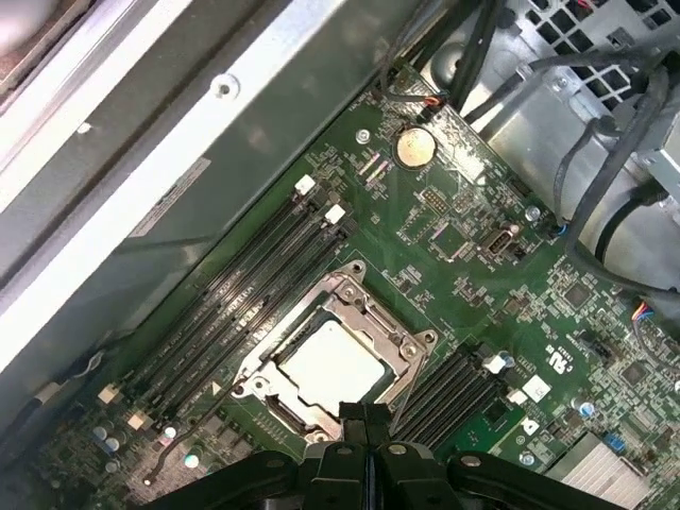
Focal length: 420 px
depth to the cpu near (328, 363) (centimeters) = 22.7
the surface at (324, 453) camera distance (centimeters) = 11.0
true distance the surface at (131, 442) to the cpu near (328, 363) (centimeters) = 12.3
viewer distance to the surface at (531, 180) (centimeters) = 24.2
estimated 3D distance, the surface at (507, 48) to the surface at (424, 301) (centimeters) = 15.2
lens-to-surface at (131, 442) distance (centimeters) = 23.7
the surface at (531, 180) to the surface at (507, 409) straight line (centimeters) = 13.2
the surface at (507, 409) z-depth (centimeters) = 23.6
